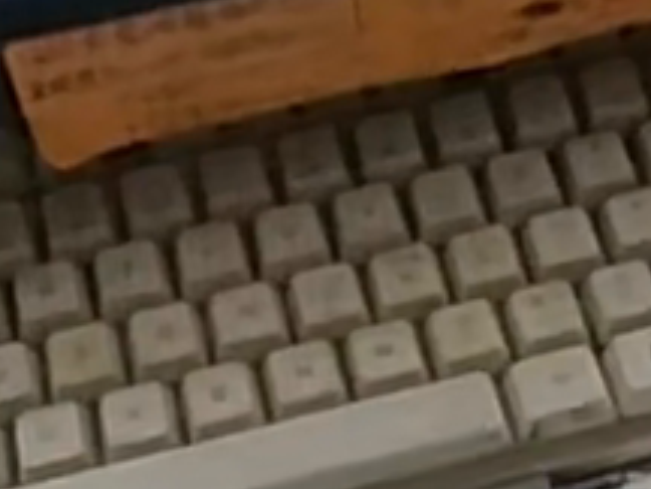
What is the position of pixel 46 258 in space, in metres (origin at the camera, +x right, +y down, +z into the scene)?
(-0.065, 0.003, 0.465)

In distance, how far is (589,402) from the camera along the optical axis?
0.428m

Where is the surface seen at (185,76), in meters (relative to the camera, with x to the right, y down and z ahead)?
(-0.031, -0.037, 0.438)

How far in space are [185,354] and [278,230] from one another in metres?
0.038

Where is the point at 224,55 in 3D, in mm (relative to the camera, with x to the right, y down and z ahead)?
(-22, -42, 437)

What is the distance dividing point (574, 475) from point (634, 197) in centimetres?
7.1

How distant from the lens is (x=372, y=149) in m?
0.471

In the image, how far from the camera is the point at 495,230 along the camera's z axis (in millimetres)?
455

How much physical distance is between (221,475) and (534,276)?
0.085m

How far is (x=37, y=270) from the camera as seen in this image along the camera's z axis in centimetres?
46.3

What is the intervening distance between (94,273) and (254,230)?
0.038 m

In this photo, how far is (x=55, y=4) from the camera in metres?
0.433

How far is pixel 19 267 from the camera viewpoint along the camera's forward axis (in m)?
0.463

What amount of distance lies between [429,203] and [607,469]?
7.8cm

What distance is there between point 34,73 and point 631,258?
14.1 centimetres

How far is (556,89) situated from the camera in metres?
0.476

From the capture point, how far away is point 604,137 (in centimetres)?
46.8

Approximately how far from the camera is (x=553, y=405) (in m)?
0.428
